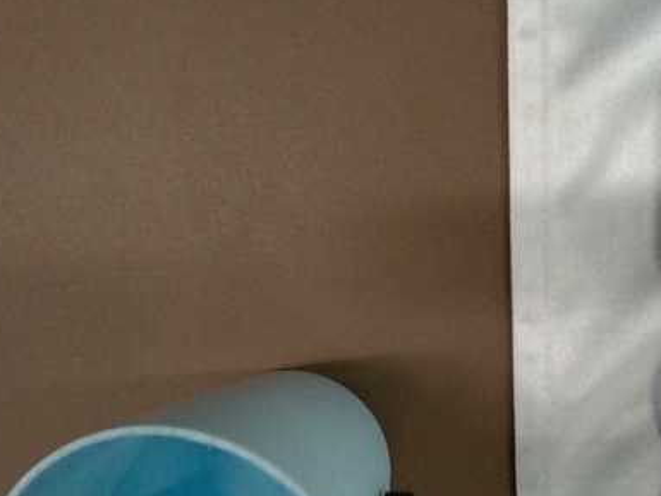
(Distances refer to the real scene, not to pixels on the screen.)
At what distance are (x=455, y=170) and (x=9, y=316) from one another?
14.1 centimetres

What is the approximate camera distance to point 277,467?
0.117 m

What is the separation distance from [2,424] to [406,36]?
16.9 cm

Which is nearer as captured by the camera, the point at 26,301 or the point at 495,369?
the point at 495,369

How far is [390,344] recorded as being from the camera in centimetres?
19.4

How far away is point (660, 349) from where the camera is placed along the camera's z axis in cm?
17.9

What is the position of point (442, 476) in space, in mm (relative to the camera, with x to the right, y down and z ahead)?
(33, 69, 194)

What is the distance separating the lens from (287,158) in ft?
0.643

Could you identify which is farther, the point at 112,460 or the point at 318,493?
the point at 112,460

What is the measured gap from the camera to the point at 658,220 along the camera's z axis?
0.581 feet

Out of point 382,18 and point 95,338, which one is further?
point 95,338

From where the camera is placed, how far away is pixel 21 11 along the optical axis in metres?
0.206

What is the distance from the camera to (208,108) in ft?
0.653

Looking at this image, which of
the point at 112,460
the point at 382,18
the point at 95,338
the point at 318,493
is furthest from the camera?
the point at 95,338

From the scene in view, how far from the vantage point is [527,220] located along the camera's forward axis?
18.4cm

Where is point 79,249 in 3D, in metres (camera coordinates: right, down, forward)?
(-0.073, 0.001, 0.209)

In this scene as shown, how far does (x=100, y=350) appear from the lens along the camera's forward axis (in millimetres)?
210

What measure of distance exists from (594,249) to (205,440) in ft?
0.392

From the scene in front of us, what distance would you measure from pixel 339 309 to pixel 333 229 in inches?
0.93

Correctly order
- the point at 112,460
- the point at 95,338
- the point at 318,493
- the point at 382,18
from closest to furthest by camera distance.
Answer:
the point at 318,493
the point at 112,460
the point at 382,18
the point at 95,338

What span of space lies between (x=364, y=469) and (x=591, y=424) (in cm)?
7.5

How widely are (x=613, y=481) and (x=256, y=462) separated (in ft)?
0.397

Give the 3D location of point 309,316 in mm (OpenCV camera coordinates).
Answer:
(-6, 20, 198)
